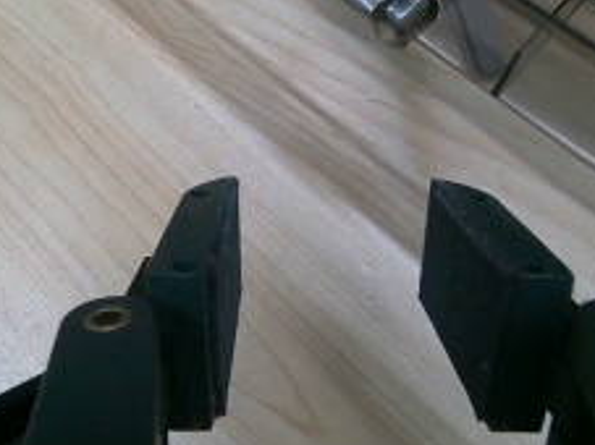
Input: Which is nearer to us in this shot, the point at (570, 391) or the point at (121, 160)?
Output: the point at (570, 391)
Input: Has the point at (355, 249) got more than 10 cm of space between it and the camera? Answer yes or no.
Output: yes
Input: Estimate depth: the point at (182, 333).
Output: approx. 7.3 cm
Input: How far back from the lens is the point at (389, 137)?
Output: approx. 15.9 cm
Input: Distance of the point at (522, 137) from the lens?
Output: approx. 15.9 cm
